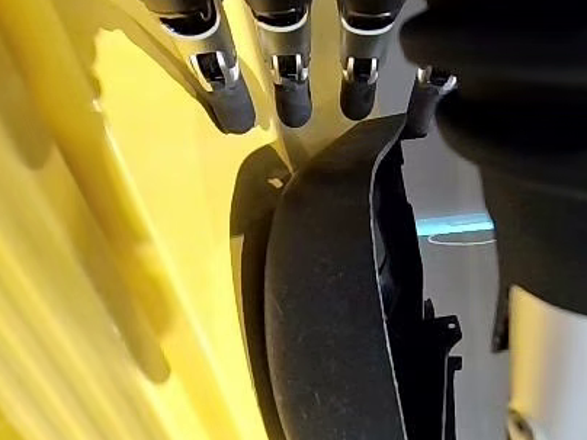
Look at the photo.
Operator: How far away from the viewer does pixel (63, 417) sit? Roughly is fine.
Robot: 13 centimeters
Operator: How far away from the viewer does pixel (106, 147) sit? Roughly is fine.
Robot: 12 centimeters
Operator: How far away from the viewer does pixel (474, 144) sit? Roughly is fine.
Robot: 6 centimeters
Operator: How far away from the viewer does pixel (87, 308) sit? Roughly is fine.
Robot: 12 centimeters
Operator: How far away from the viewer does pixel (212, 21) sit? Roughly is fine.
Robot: 11 centimeters
